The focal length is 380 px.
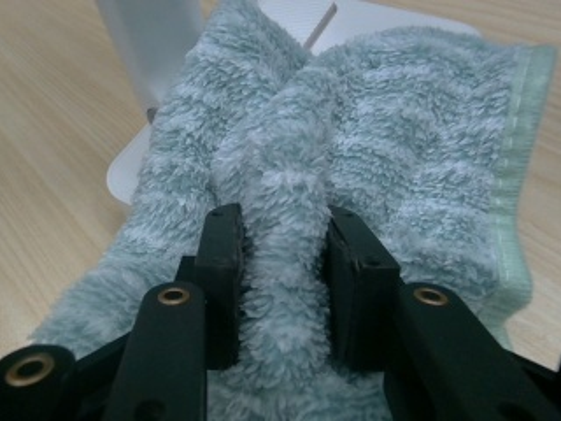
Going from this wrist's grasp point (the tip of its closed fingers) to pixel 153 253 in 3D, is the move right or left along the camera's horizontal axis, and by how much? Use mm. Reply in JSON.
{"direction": "left", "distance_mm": 30}

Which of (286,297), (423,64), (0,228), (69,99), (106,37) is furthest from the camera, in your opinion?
(106,37)

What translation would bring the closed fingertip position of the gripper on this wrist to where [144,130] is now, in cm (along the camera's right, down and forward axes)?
(-6.7, -4.7, 7.3)

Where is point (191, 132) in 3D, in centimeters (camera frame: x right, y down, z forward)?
(-2.4, -2.1, 10.1)

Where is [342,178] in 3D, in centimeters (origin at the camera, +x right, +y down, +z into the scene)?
(1.6, -0.8, 10.0)

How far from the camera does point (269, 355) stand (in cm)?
7.7

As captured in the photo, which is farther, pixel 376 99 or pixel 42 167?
pixel 42 167

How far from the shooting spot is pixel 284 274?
0.085 meters

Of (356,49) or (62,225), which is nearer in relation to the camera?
(356,49)

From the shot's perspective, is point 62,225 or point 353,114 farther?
point 62,225

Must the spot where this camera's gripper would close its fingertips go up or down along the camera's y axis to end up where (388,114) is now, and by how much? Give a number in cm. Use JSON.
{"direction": "up", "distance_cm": 3.2}

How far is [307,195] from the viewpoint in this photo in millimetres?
91

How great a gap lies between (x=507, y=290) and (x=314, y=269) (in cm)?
4.8

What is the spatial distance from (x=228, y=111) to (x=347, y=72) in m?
0.035

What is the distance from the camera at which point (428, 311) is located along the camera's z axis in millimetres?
67

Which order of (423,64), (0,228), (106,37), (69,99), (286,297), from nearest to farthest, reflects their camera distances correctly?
(286,297) < (423,64) < (0,228) < (69,99) < (106,37)

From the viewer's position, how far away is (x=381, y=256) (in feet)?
0.248

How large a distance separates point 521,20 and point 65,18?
28.8 centimetres

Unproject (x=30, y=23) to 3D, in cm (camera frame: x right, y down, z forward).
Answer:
(-17.6, -13.2, 25.1)

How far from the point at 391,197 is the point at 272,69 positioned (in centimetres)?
5.1

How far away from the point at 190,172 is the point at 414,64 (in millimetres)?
66

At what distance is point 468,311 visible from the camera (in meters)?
0.067

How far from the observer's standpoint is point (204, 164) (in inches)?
3.98

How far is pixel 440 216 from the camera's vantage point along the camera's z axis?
0.099 m

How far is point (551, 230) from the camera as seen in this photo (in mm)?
150

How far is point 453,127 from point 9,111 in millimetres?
220

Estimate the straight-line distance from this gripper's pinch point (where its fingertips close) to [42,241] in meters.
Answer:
0.105
